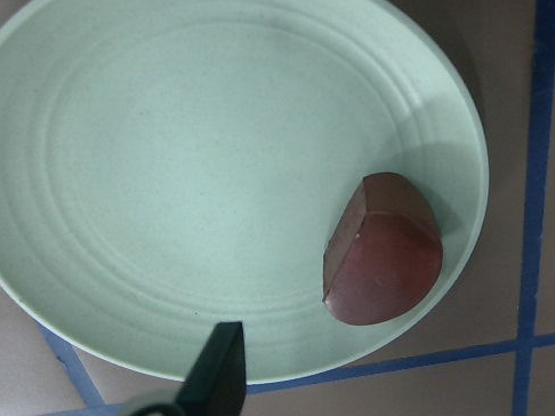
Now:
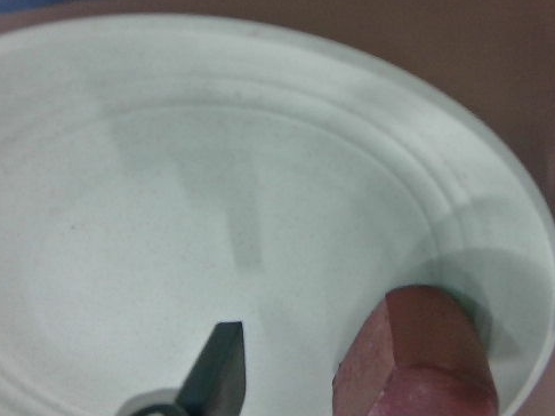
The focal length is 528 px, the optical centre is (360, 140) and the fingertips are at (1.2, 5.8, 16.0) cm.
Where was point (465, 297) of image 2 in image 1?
[423, 186]
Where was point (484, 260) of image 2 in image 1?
[435, 152]
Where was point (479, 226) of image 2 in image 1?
[430, 124]
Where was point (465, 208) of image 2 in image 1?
[419, 109]
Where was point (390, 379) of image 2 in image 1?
[363, 222]
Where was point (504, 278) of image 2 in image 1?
[449, 166]
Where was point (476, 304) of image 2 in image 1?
[432, 191]
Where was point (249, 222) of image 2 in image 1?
[265, 115]
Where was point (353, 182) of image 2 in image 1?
[339, 87]
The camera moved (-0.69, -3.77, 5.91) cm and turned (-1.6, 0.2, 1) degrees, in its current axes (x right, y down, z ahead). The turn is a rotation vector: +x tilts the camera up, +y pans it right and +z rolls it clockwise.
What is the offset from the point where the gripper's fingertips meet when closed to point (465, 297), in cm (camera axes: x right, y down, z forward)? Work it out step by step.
In image 1: (423, 186)
Lens distortion: small
With the camera's turn undone = (423, 186) rotated by (1.6, -0.2, -1) degrees = (422, 170)
Shift in y = 170 − 297 = -127 px
Pixels from centre = 170 − 140 = 30 px
Depth = (focal length × move down − pixels from centre × move ahead) ÷ shift = (528 × (-3.77) − 30 × 5.91) ÷ (-127) = (-1990.56 − 177.3) ÷ (-127) = -2167.86 ÷ (-127) = 17.1 cm
Right of the camera = (x − centre x) × depth ÷ focal length = (465 − 360) × 17.1 ÷ 528 = 3.4 cm
Down from the camera = (y − centre y) × depth ÷ focal length = (297 − 140) × 17.1 ÷ 528 = 5.1 cm
From the fingertips = (right, down, depth) − fingertips = (3.4, 5.1, 17.1) − (1.2, 5.8, 16.0) = (2.2, -0.7, 1.1) cm
Between the fingers? maybe
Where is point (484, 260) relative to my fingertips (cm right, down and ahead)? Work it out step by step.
In image 1: (435, 152)
Lens distortion: small
With the camera's turn undone = (435, 152) rotated by (1.6, -0.2, -1) degrees = (433, 136)
Shift in y = 136 − 260 = -124 px
Pixels from centre = 136 − 140 = -4 px
Depth = (focal length × move down − pixels from centre × move ahead) ÷ shift = (528 × (-3.77) − (-4) × 5.91) ÷ (-124) = (-1990.56 − (-23.64)) ÷ (-124) = -1966.92 ÷ (-124) = 15.9 cm
Right of the camera = (x − centre x) × depth ÷ focal length = (484 − 360) × 15.9 ÷ 528 = 3.7 cm
Down from the camera = (y − centre y) × depth ÷ focal length = (260 − 140) × 15.9 ÷ 528 = 3.6 cm
From the fingertips = (right, down, depth) − fingertips = (3.7, 3.6, 15.9) − (1.2, 5.8, 16.0) = (2.5, -2.2, -0.1) cm
Between the fingers? no
